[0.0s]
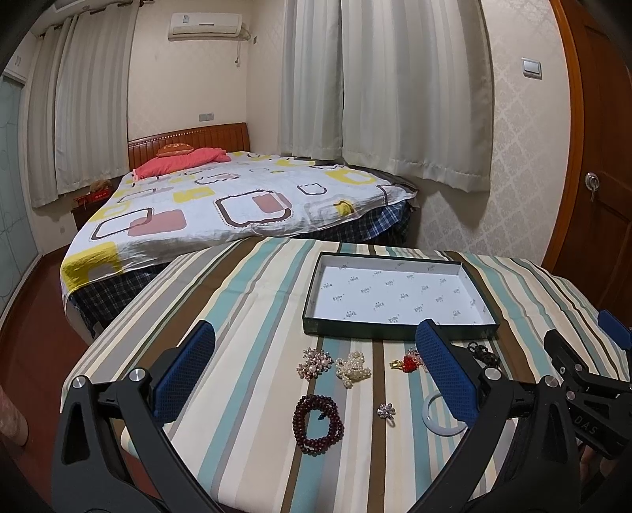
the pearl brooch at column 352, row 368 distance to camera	28.8 centimeters.
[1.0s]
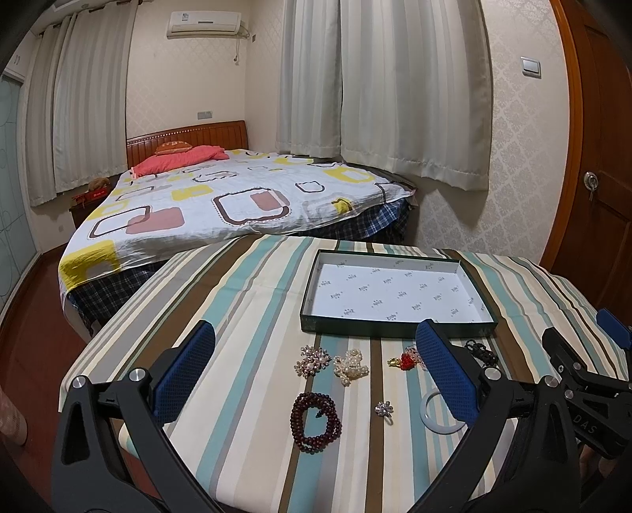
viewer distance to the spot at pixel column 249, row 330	36.0 centimeters.
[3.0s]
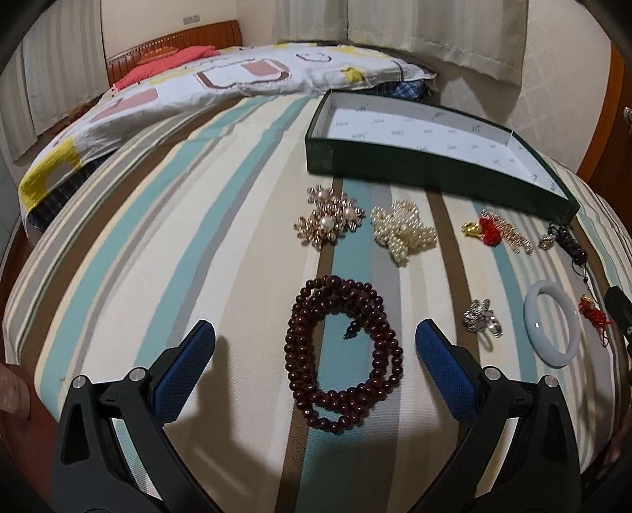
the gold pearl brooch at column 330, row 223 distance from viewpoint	15.4 centimeters.
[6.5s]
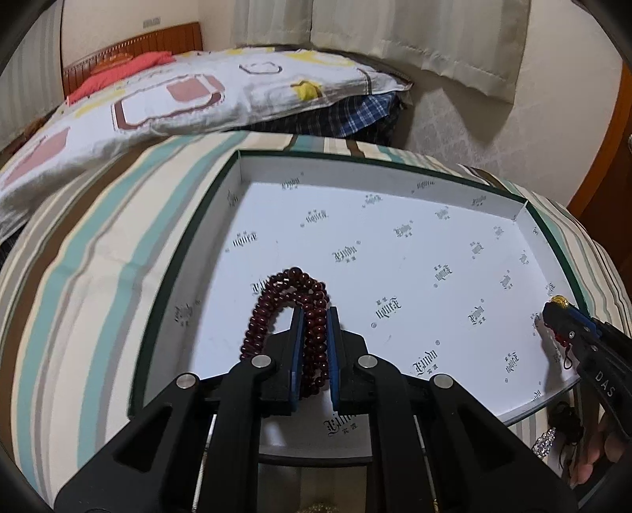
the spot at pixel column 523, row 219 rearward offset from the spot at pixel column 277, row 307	8.4 centimeters.
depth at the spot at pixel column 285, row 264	16.1 centimeters.
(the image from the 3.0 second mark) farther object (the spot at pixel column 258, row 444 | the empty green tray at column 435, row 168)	The empty green tray at column 435, row 168.
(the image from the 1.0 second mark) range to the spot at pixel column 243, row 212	77.4 centimeters.
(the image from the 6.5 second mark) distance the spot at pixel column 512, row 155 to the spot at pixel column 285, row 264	86.2 centimeters.
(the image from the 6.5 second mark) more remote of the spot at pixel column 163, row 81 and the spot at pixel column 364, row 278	The spot at pixel column 163, row 81.
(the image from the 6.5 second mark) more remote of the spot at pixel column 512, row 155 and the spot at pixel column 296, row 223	The spot at pixel column 512, row 155.
